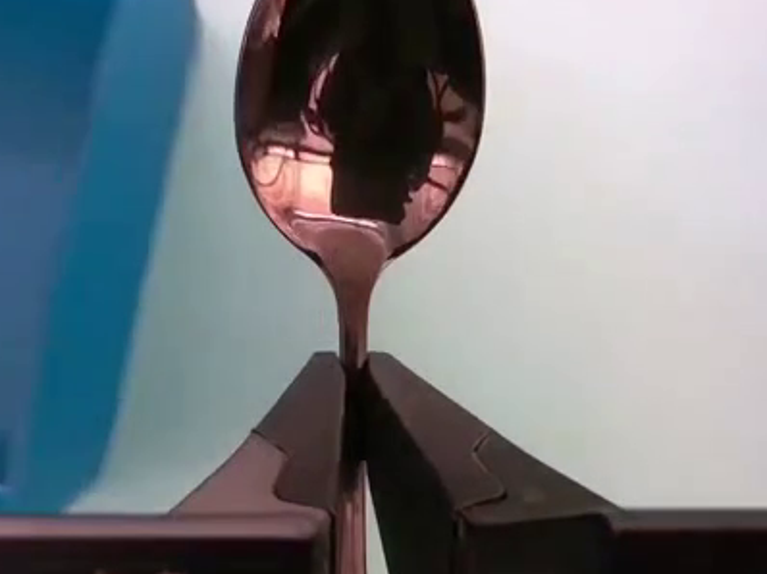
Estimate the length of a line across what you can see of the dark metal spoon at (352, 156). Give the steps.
Actual size ≈ 3.7 cm
Edge pixels: (241, 156), (473, 156)
Apparent size = 473 − 241 = 232 px
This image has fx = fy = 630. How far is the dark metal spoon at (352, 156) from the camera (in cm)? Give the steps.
Distance = focal length × actual size / apparent size = 630 × 3.7 / 232 = 10.0 cm
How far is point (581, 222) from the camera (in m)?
0.189
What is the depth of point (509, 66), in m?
0.199
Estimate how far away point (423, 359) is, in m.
0.190
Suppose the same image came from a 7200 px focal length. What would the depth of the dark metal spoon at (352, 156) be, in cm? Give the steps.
Distance = focal length × actual size / apparent size = 7200 × 3.7 / 232 = 114.8 cm
